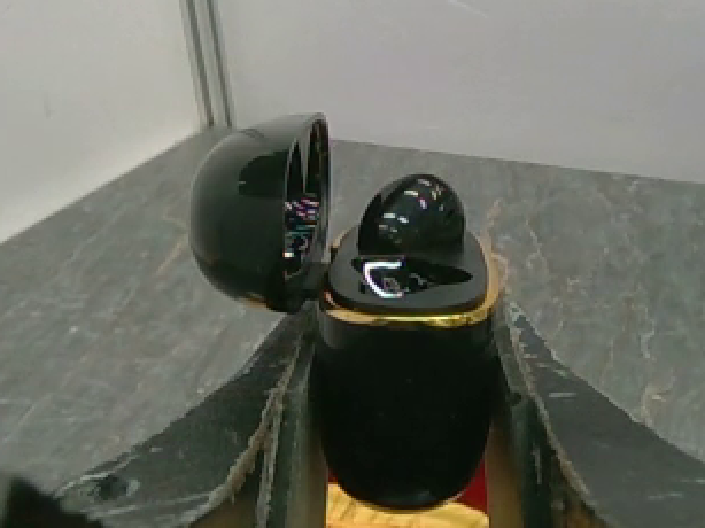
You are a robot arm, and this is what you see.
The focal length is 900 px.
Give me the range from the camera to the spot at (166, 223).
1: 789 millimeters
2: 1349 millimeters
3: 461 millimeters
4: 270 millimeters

1

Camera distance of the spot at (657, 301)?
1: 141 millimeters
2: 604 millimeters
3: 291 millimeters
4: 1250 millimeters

2

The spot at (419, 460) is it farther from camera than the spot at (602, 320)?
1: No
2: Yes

1

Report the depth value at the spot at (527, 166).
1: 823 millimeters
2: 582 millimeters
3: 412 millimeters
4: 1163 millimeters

1

